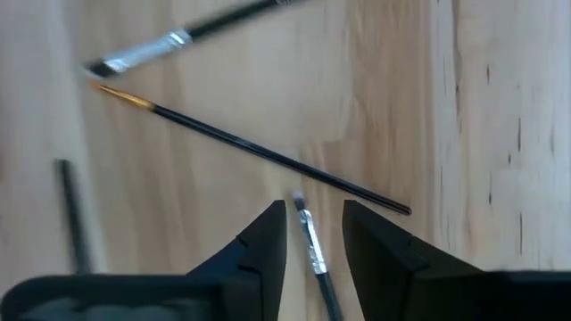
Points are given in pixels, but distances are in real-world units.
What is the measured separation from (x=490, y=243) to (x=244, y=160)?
11.9cm

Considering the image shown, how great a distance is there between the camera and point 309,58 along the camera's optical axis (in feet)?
0.420

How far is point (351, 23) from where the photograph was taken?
0.410 ft

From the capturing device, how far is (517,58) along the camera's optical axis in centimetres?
12.1

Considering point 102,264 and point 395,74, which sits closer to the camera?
point 395,74

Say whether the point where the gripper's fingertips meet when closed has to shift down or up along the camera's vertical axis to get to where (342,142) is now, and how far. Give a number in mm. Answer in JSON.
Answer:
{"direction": "up", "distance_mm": 27}

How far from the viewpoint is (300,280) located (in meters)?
0.139

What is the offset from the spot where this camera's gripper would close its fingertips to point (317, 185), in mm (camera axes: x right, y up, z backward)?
(2, 7, -24)

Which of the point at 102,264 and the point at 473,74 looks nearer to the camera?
the point at 473,74

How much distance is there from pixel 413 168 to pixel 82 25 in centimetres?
16.7

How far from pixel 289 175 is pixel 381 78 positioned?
59 millimetres

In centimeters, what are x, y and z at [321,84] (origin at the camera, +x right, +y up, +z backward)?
(1.4, 3.4, -12.9)

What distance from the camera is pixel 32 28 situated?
0.136 m

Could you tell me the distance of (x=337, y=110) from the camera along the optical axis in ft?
0.424

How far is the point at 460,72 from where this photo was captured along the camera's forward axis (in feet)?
0.405

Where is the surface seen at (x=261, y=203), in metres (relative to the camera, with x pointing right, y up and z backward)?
(-0.014, -0.020, -0.137)

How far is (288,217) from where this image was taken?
136 millimetres

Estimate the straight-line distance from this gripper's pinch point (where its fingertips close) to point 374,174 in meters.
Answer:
0.037

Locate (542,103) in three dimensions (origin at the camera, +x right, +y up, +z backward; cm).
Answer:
(10.7, 2.4, -12.2)

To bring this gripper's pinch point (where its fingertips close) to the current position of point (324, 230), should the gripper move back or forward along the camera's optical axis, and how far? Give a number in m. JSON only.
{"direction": "forward", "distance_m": 0.026}

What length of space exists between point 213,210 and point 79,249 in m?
0.073

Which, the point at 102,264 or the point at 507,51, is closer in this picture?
the point at 507,51

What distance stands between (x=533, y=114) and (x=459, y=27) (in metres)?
0.049

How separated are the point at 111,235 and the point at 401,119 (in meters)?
0.151

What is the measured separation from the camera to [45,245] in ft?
0.485
